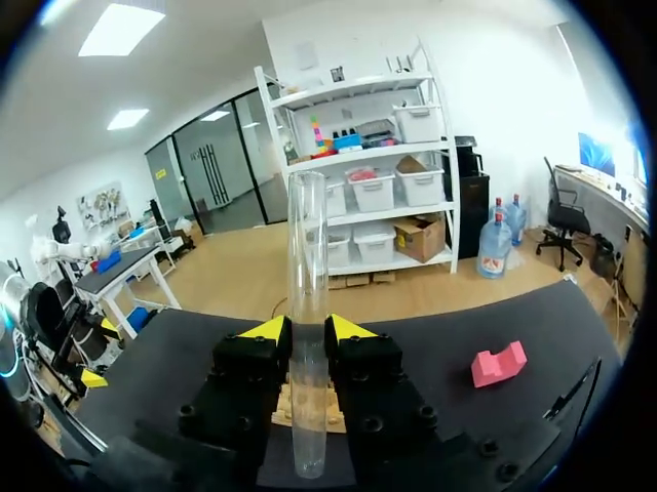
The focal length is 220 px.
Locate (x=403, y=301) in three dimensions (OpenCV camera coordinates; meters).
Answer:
(0.625, 0.447, 1.388)

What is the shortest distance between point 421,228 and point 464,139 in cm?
88.7

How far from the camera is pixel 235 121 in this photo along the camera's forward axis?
2981mm

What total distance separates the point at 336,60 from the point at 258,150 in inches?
82.02

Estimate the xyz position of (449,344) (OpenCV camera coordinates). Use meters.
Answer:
(0.222, 0.177, 0.277)

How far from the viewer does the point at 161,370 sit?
12.71 inches

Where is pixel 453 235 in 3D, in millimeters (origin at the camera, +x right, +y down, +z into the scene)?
(1014, -22, 1360)

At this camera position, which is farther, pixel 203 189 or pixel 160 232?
pixel 203 189

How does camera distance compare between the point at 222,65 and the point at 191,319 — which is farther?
the point at 222,65

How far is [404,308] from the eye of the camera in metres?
1.33

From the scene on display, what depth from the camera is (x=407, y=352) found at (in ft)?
0.97

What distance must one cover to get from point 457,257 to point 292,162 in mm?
1544

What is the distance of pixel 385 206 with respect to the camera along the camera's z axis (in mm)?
1374

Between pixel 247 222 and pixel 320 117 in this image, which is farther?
pixel 247 222

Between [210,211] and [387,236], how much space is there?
352.6cm

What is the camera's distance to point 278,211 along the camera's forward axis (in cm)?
359.7

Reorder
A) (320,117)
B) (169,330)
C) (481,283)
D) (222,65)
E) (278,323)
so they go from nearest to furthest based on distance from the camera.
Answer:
(278,323), (169,330), (481,283), (320,117), (222,65)

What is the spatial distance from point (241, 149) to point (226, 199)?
989mm

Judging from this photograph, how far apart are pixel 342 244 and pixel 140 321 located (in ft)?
6.51

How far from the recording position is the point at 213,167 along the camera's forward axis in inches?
136.55

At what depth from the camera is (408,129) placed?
3.660ft

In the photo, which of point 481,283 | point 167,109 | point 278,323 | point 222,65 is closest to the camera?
point 278,323

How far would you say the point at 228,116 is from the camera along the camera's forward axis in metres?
2.99
